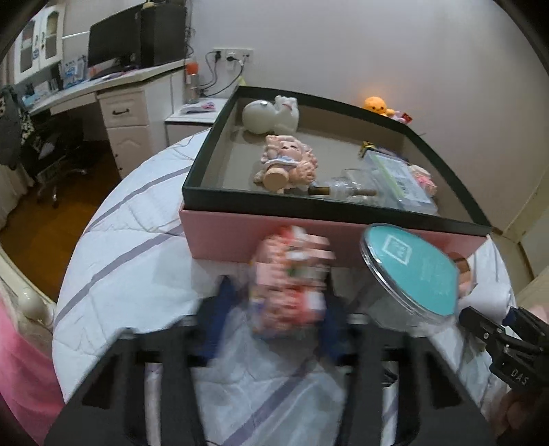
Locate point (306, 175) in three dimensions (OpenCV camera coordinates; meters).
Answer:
(0.027, -0.035, 0.146)

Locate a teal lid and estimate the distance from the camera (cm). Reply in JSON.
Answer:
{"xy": [412, 271], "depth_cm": 8.5}

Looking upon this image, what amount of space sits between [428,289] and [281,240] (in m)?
0.080

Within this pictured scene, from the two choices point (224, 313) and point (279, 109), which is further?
point (279, 109)

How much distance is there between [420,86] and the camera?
854mm

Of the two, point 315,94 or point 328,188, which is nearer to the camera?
point 328,188

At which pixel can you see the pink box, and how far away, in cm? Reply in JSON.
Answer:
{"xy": [220, 237], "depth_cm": 11.6}

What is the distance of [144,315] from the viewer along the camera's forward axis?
0.328ft

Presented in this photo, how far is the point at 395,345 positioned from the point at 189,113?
46.81 inches

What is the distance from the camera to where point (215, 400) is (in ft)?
0.253

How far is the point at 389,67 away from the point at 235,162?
51.40 inches

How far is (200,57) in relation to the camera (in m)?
0.920

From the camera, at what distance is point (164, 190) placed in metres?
0.169

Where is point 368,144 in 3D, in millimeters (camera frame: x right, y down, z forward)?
(132, -108, 246)

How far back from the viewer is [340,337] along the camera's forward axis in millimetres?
70

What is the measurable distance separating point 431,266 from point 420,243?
0.017 m

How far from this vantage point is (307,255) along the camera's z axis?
0.095 m

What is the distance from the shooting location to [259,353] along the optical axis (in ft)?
0.326

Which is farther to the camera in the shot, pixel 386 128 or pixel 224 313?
pixel 386 128
